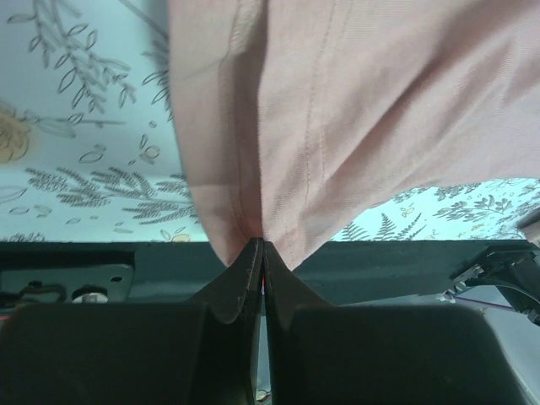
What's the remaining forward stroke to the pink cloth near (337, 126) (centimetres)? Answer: I'd say 4.9 cm.
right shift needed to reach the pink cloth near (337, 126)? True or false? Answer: true
